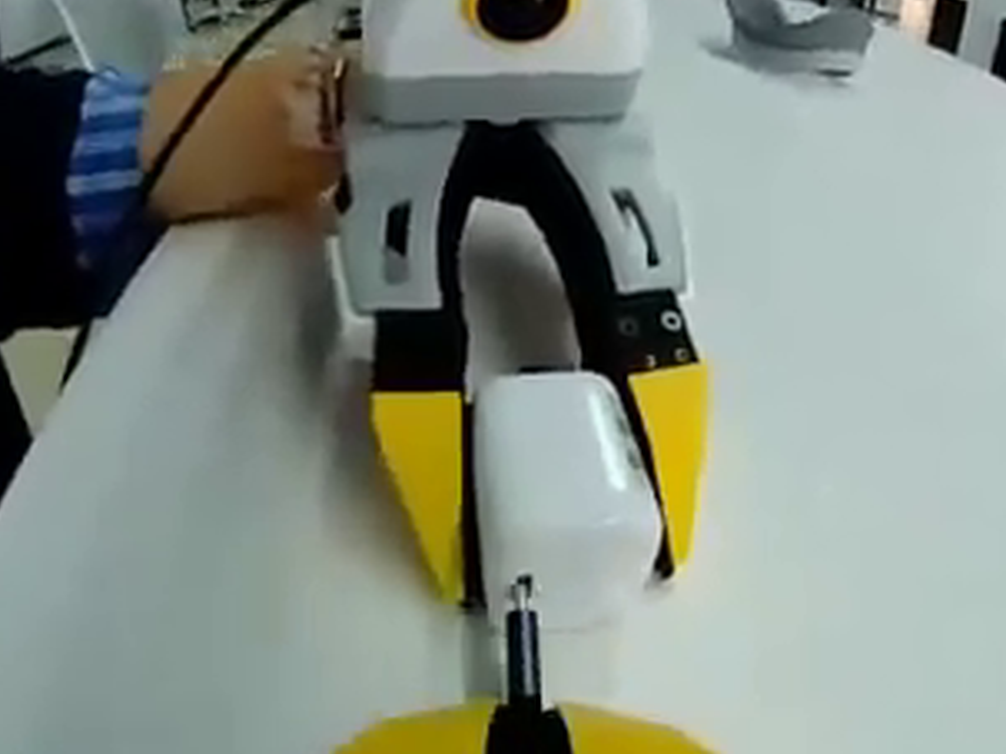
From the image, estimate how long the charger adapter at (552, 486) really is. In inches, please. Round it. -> 2in
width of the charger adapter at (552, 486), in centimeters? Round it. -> 4cm
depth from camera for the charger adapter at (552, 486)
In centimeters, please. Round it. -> 14cm
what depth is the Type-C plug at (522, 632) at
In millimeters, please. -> 129mm
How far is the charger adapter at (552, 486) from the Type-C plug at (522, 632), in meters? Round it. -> 0.03m
